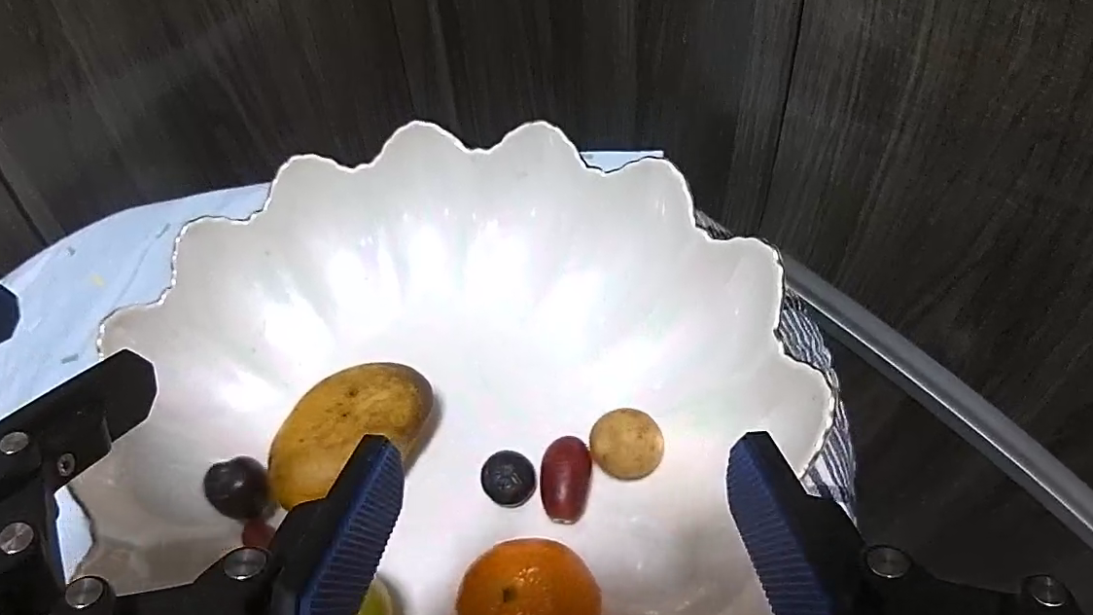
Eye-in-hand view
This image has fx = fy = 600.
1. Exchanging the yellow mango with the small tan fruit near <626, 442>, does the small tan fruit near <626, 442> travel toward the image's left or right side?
left
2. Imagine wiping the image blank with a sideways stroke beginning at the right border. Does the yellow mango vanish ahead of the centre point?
no
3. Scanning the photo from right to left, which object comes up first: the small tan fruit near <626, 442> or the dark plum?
the small tan fruit
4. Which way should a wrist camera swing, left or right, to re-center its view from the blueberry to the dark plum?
left
